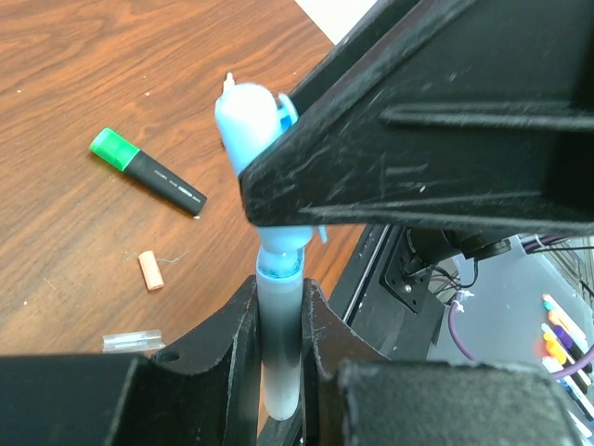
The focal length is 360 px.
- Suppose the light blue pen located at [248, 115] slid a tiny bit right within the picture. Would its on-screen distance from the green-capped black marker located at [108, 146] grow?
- Yes.
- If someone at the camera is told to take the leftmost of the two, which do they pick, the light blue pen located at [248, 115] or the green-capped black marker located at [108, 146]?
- The green-capped black marker.
